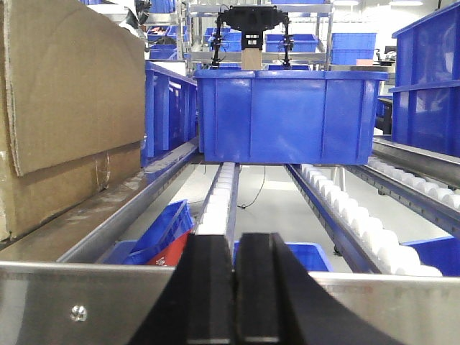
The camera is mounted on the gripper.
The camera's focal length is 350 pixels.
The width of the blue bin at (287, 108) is 17.6 cm.
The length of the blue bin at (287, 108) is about 32.8 cm.
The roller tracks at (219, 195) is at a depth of 42.2 cm.
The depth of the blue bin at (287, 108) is 65.5 cm.
